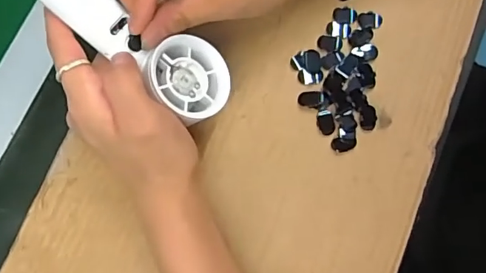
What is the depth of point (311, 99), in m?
0.36
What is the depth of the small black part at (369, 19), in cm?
37.7
